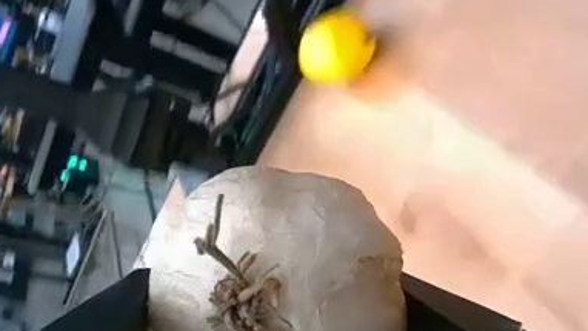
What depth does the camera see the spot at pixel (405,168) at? 36.0 centimeters
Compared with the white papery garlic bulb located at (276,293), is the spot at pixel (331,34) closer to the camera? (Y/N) N
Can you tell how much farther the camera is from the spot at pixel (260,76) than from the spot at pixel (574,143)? 27.3 centimeters
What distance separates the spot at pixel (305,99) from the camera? 50.4 centimeters
